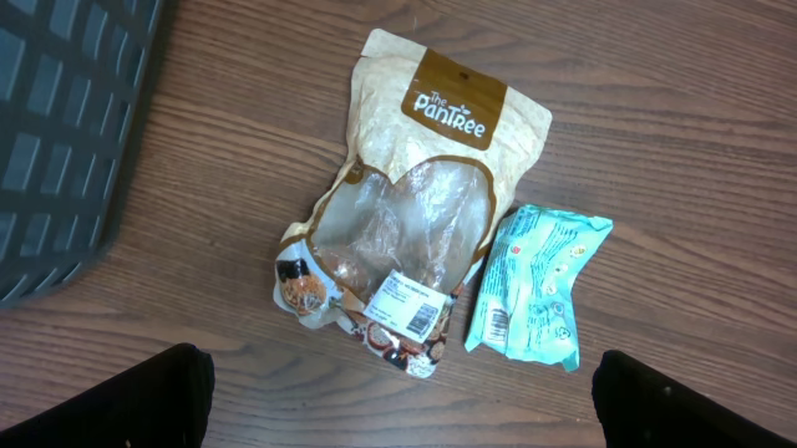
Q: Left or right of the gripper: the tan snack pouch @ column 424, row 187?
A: The tan snack pouch @ column 424, row 187? right.
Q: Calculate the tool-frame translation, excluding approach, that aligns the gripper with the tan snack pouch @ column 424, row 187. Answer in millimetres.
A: The gripper should go 17 millimeters right and 27 millimeters down.
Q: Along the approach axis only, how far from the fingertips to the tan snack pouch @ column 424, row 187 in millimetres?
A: Looks like 191 millimeters.
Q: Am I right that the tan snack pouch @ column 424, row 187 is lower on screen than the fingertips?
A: No.
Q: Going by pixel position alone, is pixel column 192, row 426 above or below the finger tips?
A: In the shot, pixel column 192, row 426 is below the finger tips.
